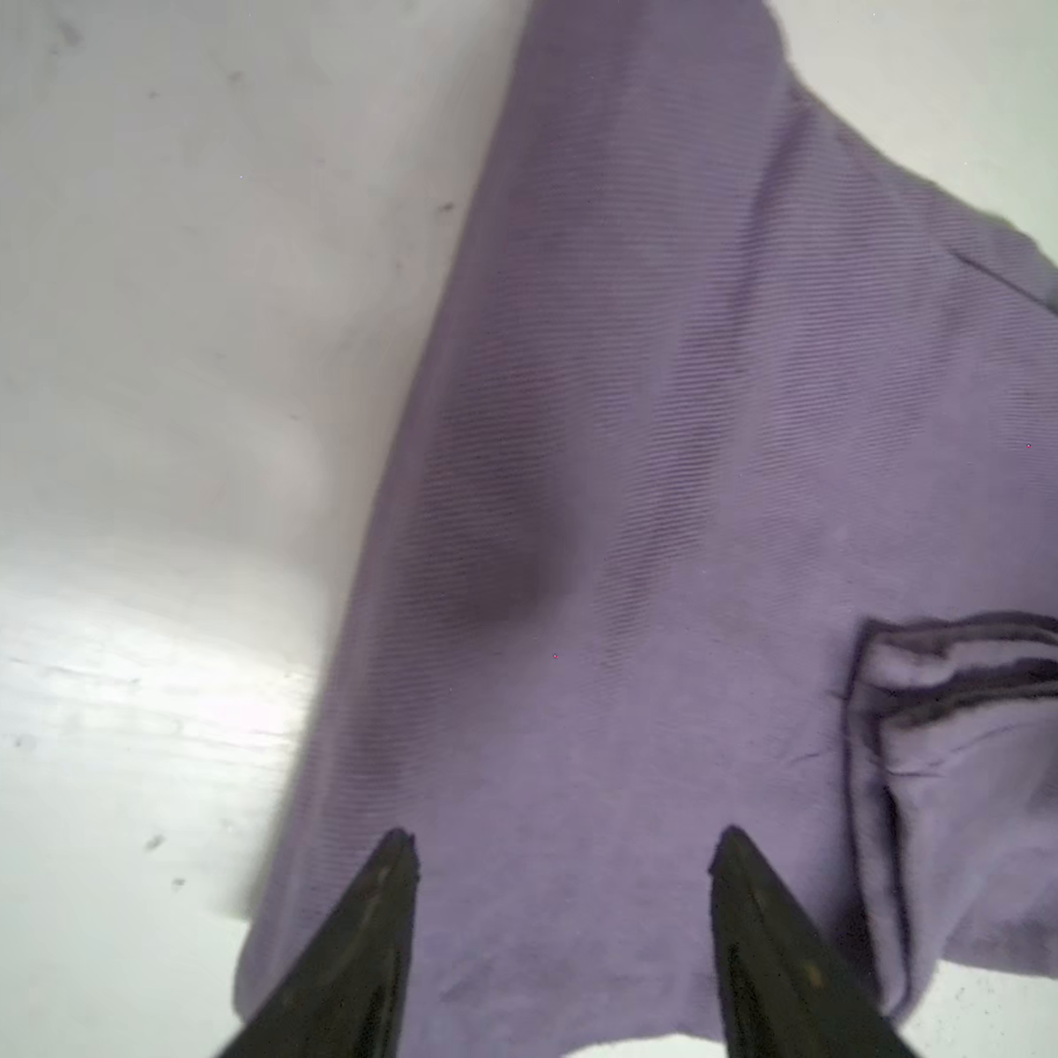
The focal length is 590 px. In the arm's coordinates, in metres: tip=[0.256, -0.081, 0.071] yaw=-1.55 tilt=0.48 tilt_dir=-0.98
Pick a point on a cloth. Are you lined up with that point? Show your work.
Cloth: pixel (838, 556)
Spot straight below the gripper: (465, 681)
Offset right in the image ≈ 0.100 m
Offset up in the image ≈ 0.025 m
Image right, in the arm's axes = (cos(yaw), sin(yaw)) = (cos(-1.55), sin(-1.55)) = (0.021, -1.000)
Image up, in the arm's axes = (-sin(yaw), cos(yaw)) = (1.000, 0.021)
Move = offset right * image right + offset up * image up = 0.100 * (0.021, -1.000) + 0.025 * (1.000, 0.021) = (0.027, -0.099) m
New position = tip + move = (0.256, -0.081) + (0.027, -0.099) = (0.283, -0.180) m
Length of the move = sqrt(0.027^2 + (-0.099)^2) = 0.103 m
Lined up (within 0.02 m)? 0.103 >= 0.02, so no
